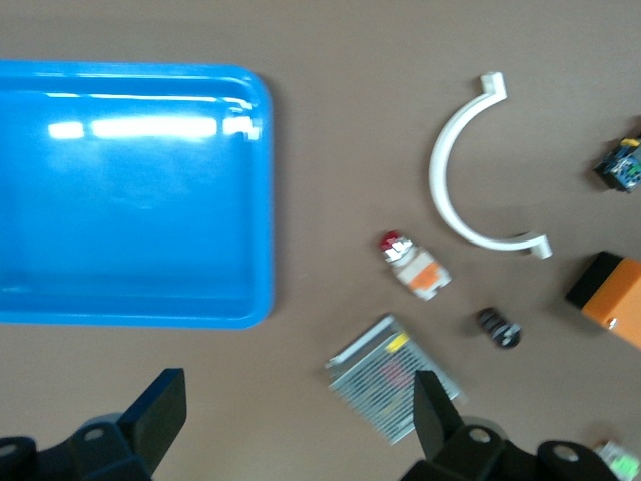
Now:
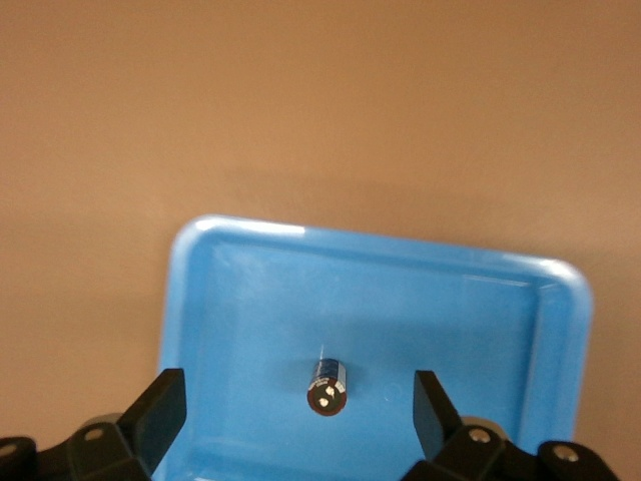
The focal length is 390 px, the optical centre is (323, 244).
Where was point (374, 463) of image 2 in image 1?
[145, 261]
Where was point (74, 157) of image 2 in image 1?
out of view
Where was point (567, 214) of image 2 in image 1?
[257, 32]
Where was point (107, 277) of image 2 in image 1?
out of view
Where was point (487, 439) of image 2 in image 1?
on the gripper
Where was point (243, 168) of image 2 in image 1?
out of view
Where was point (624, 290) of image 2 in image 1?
[314, 94]
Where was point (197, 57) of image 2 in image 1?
out of view
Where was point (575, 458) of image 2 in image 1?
on the gripper
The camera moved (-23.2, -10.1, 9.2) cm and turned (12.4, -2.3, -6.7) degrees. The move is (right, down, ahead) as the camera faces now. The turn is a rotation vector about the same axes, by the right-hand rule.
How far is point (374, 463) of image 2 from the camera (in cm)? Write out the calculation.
In image 1: (145, 261)
Lens distortion: small
With the camera's turn undone = (145, 261) rotated by (-12.4, 2.3, 6.7) degrees = (153, 326)
Disparity in x = 153 - 374 = -221 px
Pixels from centre = 153 - 323 = -170 px
Depth = (focal length * move right - pixels from centre * move ahead) / disparity = (390 * (-23.2) - (-170) * 9.2) / (-221) = (-9048 - (-1564)) / (-221) = -7484 / (-221) = 33.9 cm
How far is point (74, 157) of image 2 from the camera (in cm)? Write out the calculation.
In image 1: out of view, so can't triangulate
Estimated depth: about 33.8 cm
